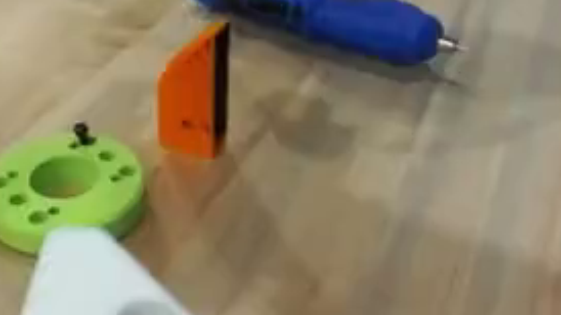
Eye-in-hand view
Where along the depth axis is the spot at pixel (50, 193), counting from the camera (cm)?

about 41.8 centimetres

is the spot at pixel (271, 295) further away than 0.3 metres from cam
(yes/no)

yes

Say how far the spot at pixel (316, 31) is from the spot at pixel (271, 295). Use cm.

about 25.5 centimetres

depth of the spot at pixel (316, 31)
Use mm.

about 567 millimetres

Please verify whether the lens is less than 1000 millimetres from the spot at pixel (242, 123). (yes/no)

yes

